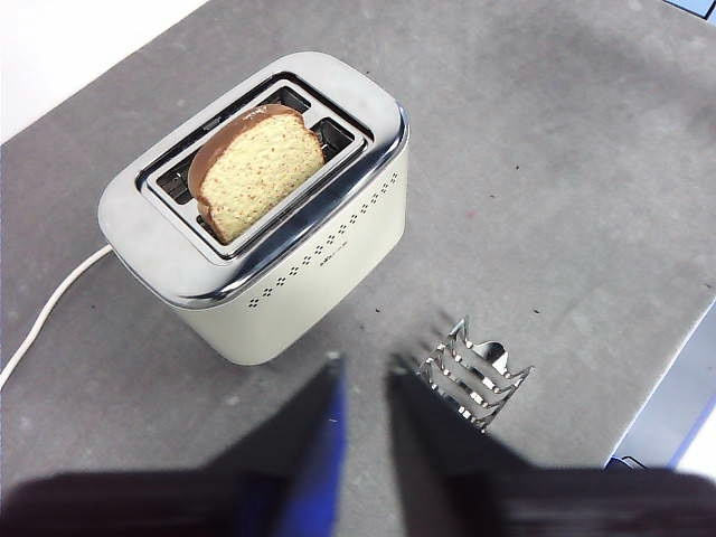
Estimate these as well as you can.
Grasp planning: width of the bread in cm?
7.0
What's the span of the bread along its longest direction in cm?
10.1
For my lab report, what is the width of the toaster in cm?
24.8
